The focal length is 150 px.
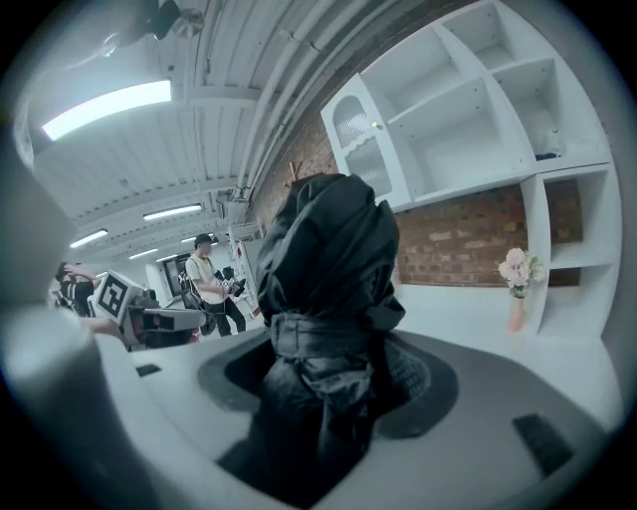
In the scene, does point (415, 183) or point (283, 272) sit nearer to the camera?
point (283, 272)

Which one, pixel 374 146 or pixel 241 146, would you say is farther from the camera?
pixel 241 146

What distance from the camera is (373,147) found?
20.09 inches

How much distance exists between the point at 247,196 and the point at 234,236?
2.755 feet

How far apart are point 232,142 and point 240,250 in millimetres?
1650

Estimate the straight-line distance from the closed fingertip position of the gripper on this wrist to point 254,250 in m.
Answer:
2.459

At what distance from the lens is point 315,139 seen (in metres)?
1.157

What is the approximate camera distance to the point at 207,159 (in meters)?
1.743

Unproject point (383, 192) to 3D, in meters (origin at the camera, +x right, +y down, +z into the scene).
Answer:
(0.232, -0.249, 0.542)

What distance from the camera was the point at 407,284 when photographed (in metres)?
0.863

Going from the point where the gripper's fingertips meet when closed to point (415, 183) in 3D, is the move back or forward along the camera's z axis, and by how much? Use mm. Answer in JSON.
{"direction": "forward", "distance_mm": 388}

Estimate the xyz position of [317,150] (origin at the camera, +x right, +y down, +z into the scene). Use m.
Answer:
(-0.066, -0.937, 1.179)

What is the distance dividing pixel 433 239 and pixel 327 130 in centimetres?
78.3

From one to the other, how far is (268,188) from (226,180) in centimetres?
105.8

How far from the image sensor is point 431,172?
544mm

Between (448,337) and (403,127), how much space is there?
0.818 meters

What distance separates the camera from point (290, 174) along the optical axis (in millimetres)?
1628

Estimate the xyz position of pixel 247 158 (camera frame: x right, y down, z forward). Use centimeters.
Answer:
(-97.9, -123.7, 159.6)

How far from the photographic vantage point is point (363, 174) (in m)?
0.590

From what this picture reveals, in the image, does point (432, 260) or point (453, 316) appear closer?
point (453, 316)

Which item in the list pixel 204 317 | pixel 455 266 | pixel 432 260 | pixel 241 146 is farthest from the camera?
pixel 241 146

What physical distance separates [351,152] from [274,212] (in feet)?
6.344

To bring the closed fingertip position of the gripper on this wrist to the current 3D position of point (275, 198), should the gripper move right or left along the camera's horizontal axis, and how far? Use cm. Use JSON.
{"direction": "left", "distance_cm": 73.0}

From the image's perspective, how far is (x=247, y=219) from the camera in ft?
13.253

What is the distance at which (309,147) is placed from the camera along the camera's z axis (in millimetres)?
1247

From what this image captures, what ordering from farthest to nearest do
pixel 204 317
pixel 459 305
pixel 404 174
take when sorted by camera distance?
pixel 459 305, pixel 404 174, pixel 204 317

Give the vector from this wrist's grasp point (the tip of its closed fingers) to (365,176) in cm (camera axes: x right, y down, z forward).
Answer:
(18.3, -39.1, 48.0)
